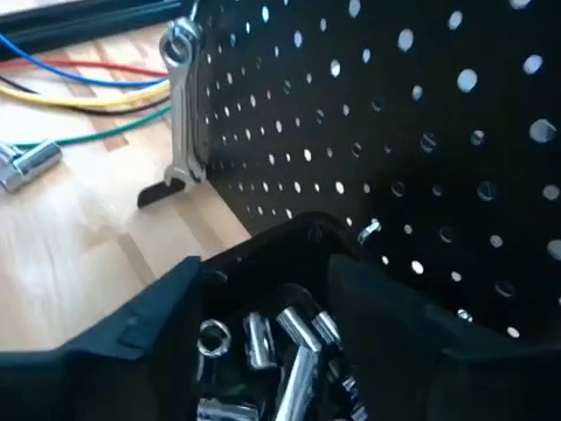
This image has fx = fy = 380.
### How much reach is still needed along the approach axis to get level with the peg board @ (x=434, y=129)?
Approx. 3.8 centimeters.

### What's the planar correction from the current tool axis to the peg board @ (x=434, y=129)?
Right 5.5 centimeters, then up 3.5 centimeters.

